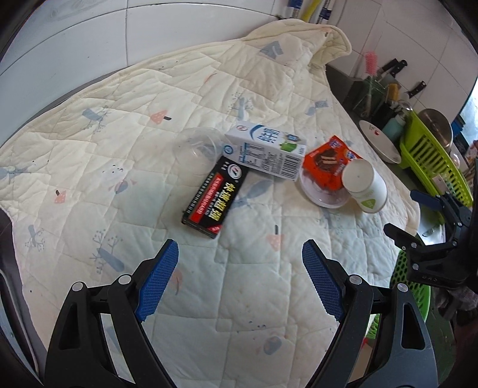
In terms of the image's left and right, which way does the white paper cup go to reach the quilted cloth at (x=95, y=189)? -> left
The small milk carton at (x=259, y=147) doesn't move. Which way, right or left, does the quilted cloth at (x=95, y=189) need to travel in the image to reach it? -> right
